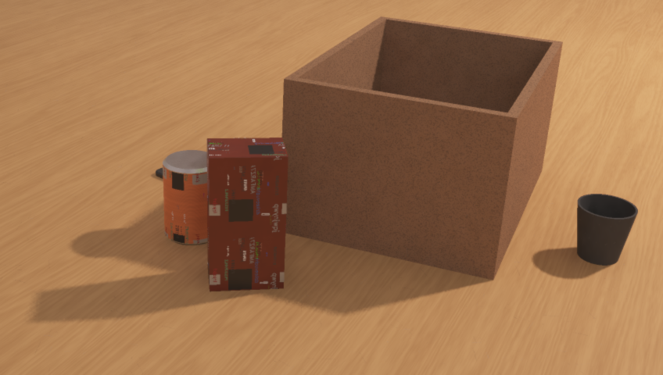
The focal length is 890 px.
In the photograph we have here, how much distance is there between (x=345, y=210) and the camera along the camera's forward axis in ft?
3.851

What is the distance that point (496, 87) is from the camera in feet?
4.715

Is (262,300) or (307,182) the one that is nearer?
(262,300)

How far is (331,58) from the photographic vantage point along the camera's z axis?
49.12 inches

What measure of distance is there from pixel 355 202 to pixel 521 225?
0.274 m

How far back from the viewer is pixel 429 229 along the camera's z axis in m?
1.139

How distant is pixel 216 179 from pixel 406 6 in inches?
65.63

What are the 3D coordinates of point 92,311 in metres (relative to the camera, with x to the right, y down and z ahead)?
(-0.275, 0.142, 1.019)

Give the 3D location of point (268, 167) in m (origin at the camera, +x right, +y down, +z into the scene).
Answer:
(-0.072, -0.023, 1.016)

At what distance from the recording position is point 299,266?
113.9 centimetres

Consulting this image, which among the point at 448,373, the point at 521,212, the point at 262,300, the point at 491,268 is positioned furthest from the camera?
the point at 521,212

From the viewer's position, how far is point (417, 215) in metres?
1.138

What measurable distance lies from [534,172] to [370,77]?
30.4 cm

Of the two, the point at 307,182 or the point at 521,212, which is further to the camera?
the point at 521,212

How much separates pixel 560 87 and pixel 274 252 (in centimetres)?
106.4

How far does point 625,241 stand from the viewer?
1.175m

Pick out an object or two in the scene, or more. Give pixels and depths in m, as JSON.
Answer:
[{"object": "can", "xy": [185, 197], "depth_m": 1.142}]

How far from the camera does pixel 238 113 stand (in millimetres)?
1655
